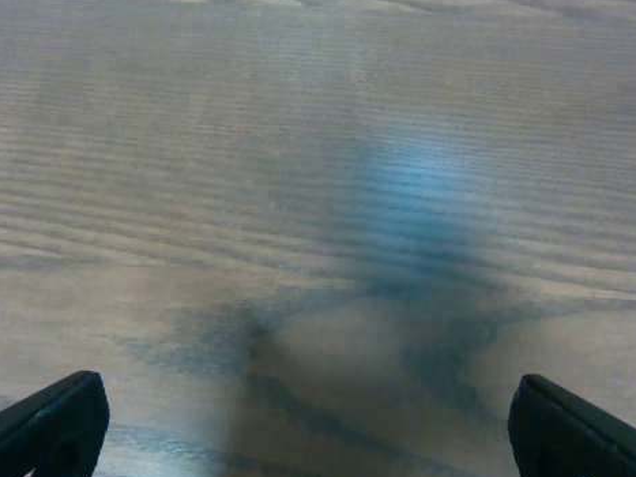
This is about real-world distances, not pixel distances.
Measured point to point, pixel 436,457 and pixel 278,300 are 3.4 in apart.
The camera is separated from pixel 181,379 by 7.0 in.
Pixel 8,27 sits 10.5 in from the camera.
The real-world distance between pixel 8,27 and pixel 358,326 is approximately 11.0 in.
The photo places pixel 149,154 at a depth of 8.9 in.
